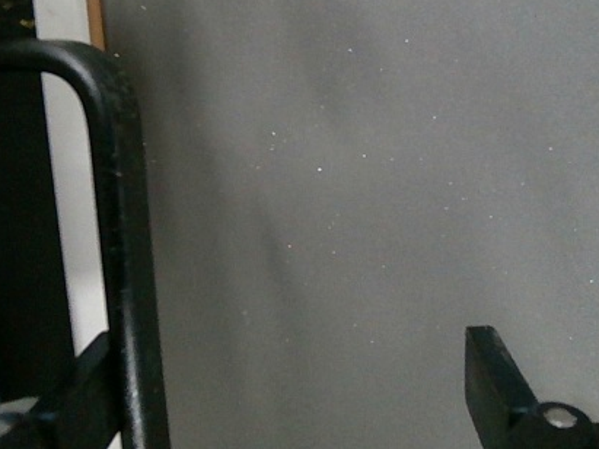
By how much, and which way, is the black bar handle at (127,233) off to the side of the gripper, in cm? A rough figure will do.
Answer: left: 4
